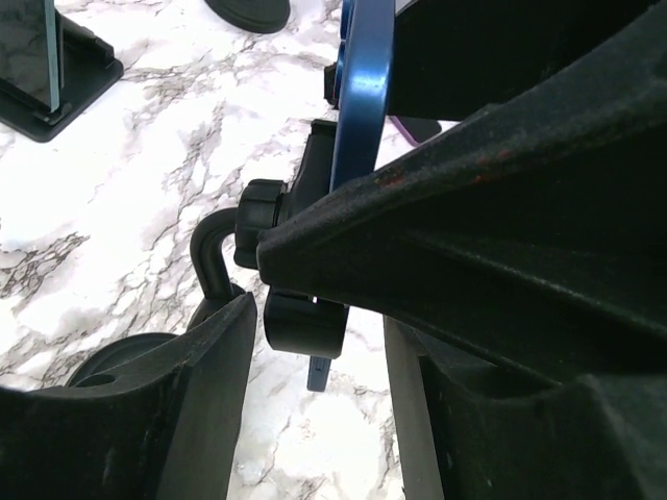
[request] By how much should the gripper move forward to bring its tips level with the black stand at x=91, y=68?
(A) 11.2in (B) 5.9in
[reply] A
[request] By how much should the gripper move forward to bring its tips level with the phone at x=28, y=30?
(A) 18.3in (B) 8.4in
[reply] B
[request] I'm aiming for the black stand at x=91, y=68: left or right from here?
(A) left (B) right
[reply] A
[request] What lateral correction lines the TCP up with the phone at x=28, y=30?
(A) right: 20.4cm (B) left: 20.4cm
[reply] B
